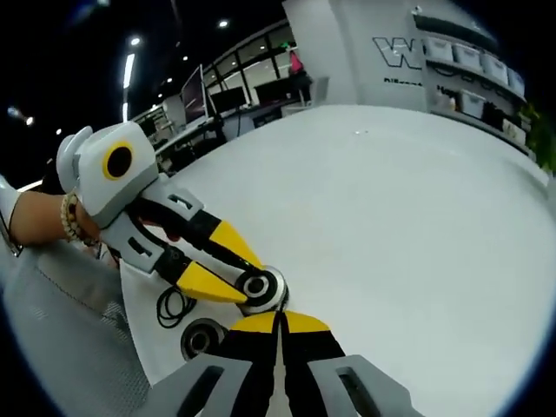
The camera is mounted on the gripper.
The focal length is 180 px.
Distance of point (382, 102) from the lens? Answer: 81.3 centimeters
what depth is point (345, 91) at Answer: 172.4 centimeters
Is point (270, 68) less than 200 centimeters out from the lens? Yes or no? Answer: No
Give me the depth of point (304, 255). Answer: 16.5 centimeters
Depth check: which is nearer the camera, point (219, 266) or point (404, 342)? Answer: Point (404, 342)
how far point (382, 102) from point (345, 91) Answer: 125.2 centimeters
